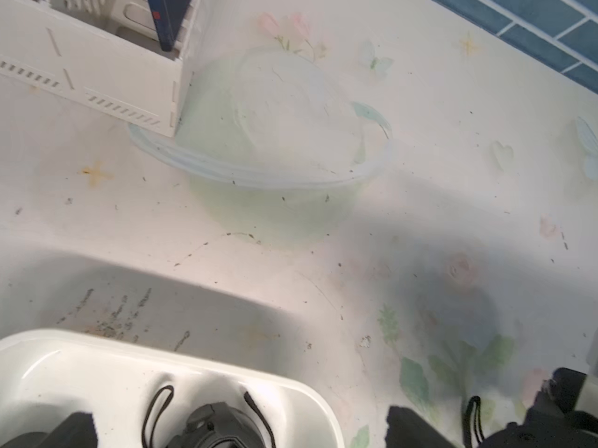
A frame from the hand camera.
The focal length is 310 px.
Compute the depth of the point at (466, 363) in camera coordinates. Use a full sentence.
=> The point at (466, 363) has a depth from the camera of 0.373 metres.
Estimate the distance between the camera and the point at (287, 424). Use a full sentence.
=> The point at (287, 424) is at a depth of 0.268 metres.
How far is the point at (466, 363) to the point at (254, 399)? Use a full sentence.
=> The distance from the point at (466, 363) to the point at (254, 399) is 0.241 metres.
